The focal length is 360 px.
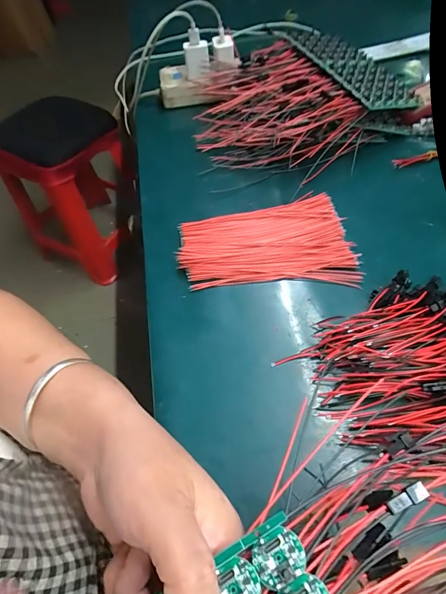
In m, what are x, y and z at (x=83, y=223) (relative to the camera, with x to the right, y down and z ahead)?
(-0.469, -0.249, 1.213)

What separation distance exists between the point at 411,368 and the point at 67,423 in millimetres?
252

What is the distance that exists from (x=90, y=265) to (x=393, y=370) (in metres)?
1.230

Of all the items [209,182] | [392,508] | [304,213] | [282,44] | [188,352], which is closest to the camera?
[392,508]

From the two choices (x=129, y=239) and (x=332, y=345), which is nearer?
(x=332, y=345)

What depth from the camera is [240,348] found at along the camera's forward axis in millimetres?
335

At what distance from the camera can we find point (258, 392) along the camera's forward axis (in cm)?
30.9

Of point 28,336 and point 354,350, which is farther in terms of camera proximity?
point 354,350

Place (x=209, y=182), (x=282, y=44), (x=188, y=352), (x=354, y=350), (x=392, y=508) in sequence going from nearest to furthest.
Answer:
(x=392, y=508) < (x=354, y=350) < (x=188, y=352) < (x=209, y=182) < (x=282, y=44)

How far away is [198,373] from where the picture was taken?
322mm

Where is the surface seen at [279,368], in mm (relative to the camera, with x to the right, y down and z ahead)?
(50, 64, 318)

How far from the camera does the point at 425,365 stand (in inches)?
11.16

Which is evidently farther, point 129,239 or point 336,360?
point 129,239

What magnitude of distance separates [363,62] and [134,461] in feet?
2.071

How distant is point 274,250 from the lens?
1.279 feet

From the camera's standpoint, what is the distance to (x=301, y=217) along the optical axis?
16.31 inches

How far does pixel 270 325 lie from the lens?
34.6 cm

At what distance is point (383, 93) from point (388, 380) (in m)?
0.406

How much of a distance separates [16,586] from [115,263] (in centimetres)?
123.6

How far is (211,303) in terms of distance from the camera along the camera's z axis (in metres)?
0.366

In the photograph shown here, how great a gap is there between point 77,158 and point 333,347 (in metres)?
1.117

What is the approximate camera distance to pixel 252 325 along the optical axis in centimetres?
34.9

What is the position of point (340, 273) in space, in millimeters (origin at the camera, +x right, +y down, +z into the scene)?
(121, -24, 373)
